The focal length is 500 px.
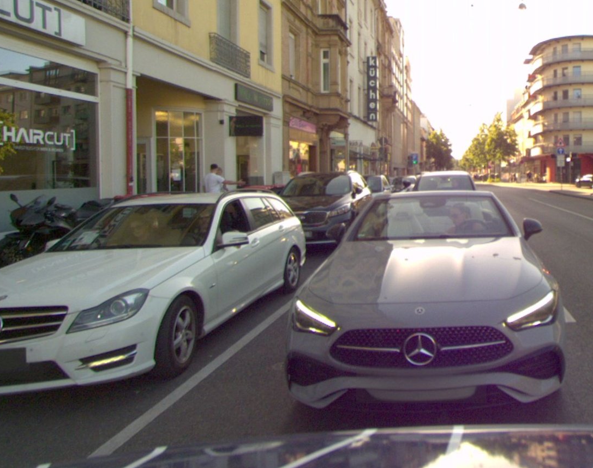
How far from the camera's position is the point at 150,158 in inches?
598

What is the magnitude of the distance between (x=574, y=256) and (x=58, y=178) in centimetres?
1085

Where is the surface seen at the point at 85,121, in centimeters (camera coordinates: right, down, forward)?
(-376, -222, 1113)

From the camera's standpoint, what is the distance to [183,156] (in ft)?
57.1

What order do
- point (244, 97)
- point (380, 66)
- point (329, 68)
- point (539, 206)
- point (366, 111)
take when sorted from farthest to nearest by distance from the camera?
point (380, 66)
point (366, 111)
point (329, 68)
point (539, 206)
point (244, 97)

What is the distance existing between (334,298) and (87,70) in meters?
9.03

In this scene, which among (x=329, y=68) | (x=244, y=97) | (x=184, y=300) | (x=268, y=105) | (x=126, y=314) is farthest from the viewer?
(x=329, y=68)

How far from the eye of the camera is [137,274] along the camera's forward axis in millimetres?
4829

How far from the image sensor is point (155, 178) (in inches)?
602

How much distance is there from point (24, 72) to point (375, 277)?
10.3 m

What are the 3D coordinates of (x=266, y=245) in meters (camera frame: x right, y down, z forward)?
(-0.28, 0.13, 6.42)

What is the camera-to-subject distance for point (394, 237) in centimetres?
542

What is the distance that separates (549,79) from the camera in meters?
53.3

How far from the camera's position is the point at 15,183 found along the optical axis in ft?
44.9

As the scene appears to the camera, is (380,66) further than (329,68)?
Yes

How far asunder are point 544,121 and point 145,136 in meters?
59.6

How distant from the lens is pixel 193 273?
502cm

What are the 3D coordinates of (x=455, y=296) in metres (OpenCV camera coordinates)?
(1.02, 0.42, 3.14)

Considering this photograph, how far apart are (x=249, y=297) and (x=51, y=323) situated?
2.09 m

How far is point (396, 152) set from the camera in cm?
5485

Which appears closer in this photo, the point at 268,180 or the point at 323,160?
the point at 268,180

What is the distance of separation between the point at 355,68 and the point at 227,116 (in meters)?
19.1

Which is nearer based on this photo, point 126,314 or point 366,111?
point 126,314
